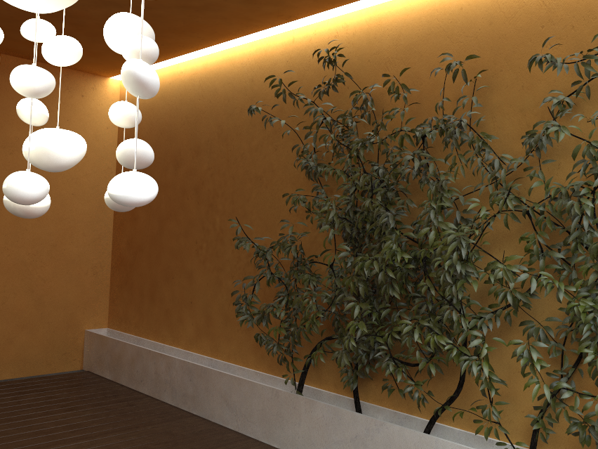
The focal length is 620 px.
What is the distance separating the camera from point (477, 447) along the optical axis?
11.4 feet

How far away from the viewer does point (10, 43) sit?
5.32 metres

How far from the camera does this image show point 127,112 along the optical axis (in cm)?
139

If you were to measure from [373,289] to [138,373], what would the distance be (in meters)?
2.67

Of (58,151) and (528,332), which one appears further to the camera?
(528,332)

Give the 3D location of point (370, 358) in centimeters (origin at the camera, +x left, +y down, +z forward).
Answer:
(-43, 79, 372)

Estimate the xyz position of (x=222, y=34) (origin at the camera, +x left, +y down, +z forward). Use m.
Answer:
(0.60, -1.49, 4.86)

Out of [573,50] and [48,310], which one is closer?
[573,50]

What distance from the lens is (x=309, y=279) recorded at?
3.85m

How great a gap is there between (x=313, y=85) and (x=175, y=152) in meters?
1.77

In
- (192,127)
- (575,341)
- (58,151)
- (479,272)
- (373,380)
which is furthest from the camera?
(192,127)

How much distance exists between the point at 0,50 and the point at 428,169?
4213mm

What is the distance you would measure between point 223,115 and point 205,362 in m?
2.08

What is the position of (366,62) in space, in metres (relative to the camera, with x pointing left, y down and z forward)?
(-0.45, -1.08, 4.15)

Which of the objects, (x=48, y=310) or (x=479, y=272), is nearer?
(x=479, y=272)

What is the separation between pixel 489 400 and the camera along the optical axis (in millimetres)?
3279

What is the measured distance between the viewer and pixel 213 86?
17.5 feet

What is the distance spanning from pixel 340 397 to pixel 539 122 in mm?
2163

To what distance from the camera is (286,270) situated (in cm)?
461

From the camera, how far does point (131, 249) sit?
619cm

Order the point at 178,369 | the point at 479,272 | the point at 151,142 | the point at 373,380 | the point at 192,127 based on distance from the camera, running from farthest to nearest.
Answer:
the point at 151,142 → the point at 192,127 → the point at 178,369 → the point at 373,380 → the point at 479,272

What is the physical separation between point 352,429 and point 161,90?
3.69 meters

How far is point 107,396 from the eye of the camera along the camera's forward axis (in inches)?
208
